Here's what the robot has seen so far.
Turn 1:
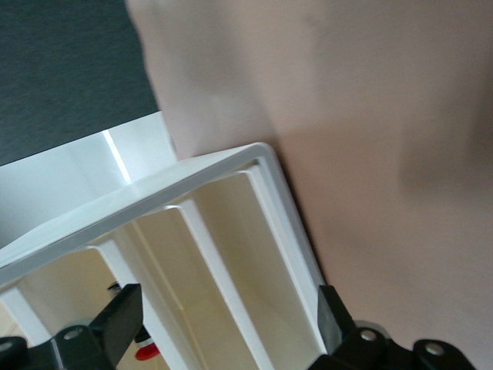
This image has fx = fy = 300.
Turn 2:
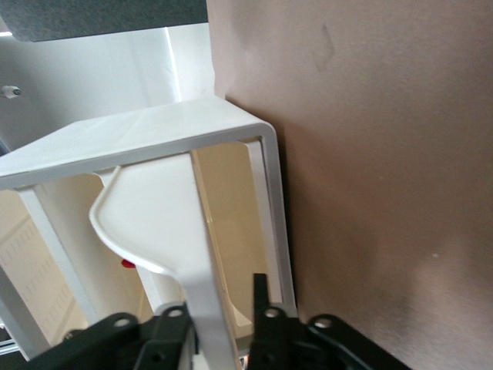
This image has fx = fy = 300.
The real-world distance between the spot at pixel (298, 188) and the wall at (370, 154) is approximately 12.1 cm.
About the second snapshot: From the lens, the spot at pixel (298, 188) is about 26.8 cm away.
